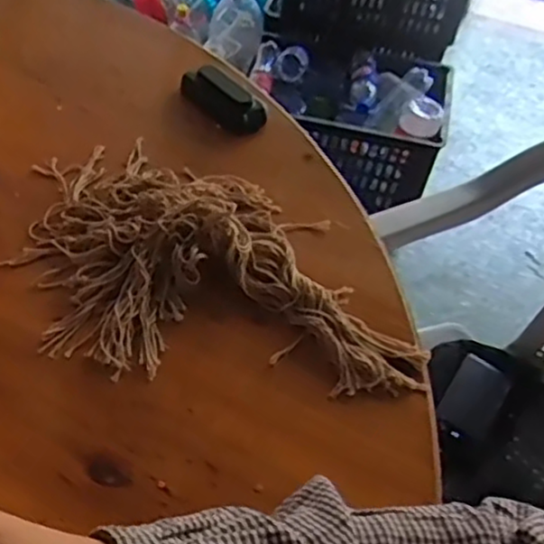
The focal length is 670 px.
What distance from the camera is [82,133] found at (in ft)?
2.349

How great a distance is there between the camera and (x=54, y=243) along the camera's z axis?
0.580 m

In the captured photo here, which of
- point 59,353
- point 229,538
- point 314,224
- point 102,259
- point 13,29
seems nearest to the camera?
point 229,538

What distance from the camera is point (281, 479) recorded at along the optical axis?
460 mm

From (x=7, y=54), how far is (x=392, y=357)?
1.968ft

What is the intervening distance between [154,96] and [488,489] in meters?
0.680

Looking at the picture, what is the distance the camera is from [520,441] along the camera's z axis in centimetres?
96.6

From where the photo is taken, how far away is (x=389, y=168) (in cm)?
165.4

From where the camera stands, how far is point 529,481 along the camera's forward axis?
95.1 centimetres

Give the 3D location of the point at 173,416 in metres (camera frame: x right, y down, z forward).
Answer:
(-0.073, 0.107, 0.485)

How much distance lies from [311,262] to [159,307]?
14.2cm

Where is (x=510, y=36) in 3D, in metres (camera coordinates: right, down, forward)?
(0.806, -0.807, 2.591)

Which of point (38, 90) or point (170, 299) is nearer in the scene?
point (170, 299)

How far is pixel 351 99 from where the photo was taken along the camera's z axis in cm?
166.7

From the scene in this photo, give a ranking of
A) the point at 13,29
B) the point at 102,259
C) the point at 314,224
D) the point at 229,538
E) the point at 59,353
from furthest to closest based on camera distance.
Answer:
1. the point at 13,29
2. the point at 314,224
3. the point at 102,259
4. the point at 59,353
5. the point at 229,538

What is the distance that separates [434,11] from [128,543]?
5.685ft

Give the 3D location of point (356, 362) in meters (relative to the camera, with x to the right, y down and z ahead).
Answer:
(0.063, 0.071, 0.533)

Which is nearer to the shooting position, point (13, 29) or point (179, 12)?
point (13, 29)

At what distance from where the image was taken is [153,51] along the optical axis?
79.7 cm

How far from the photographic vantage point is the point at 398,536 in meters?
0.347

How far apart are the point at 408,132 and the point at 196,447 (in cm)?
127.4

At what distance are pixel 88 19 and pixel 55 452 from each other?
1.921 feet

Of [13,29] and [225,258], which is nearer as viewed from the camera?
[225,258]
